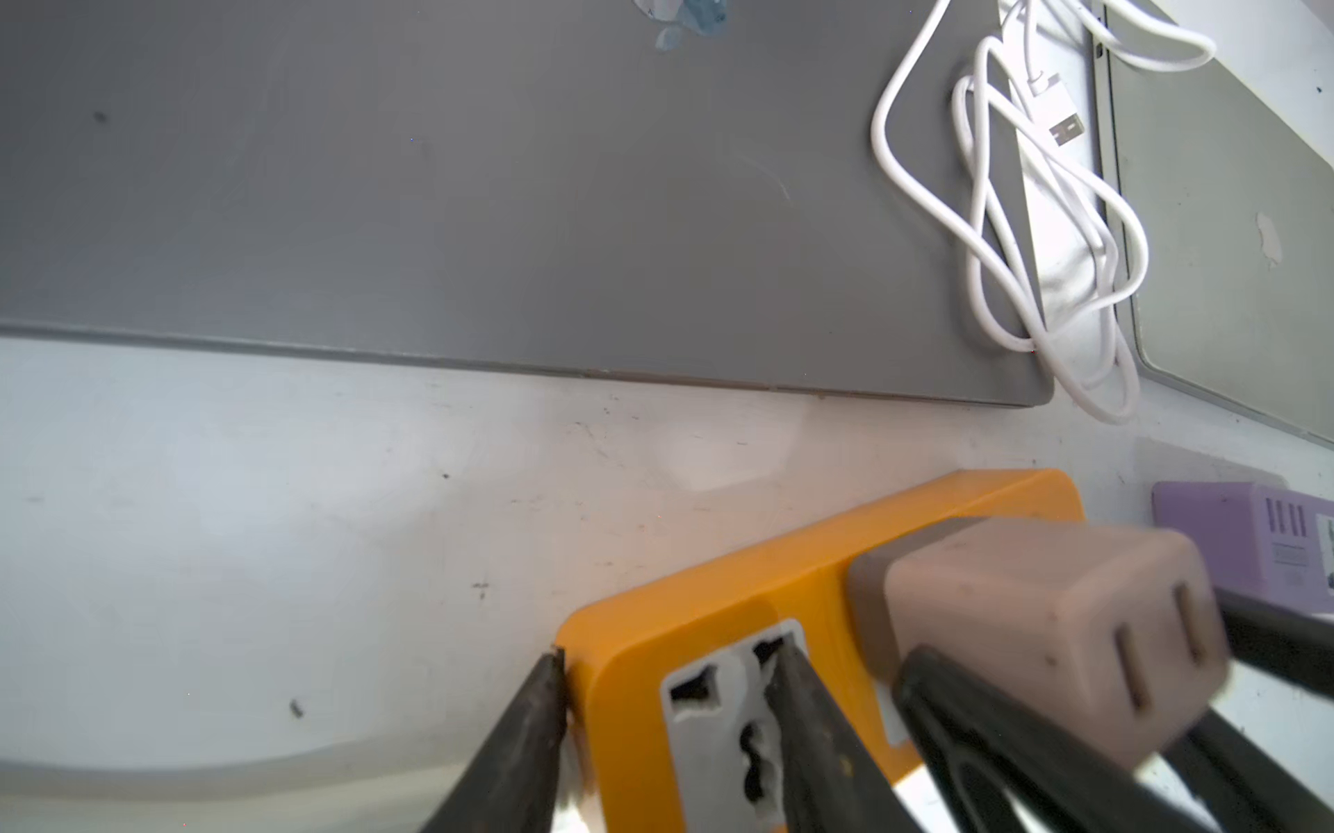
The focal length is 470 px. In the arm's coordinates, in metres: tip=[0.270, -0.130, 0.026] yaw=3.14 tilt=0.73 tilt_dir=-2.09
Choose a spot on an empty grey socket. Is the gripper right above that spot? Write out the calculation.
Empty grey socket: pixel (714, 714)
Going straight down, the gripper lands at: (664, 672)
Error right in the image ≈ 0.006 m
Error up in the image ≈ -0.004 m
Image right, in the arm's axes = (cos(yaw), sin(yaw)) = (cos(3.14), sin(3.14)) = (-1.000, 0.002)
Image up, in the arm's axes = (-sin(yaw), cos(yaw)) = (-0.002, -1.000)
Move = error right · image right + error up · image up = 0.006 · (-1.000, 0.002) + (-0.004) · (-0.002, -1.000) = (-0.006, 0.004) m
New position = tip + move = (0.270, -0.130) + (-0.006, 0.004) = (0.264, -0.126) m
Distance to move = √((-0.006)² + 0.004²) = 0.007 m
Lined up (within 0.02 m)? 0.007 < 0.02, so yes
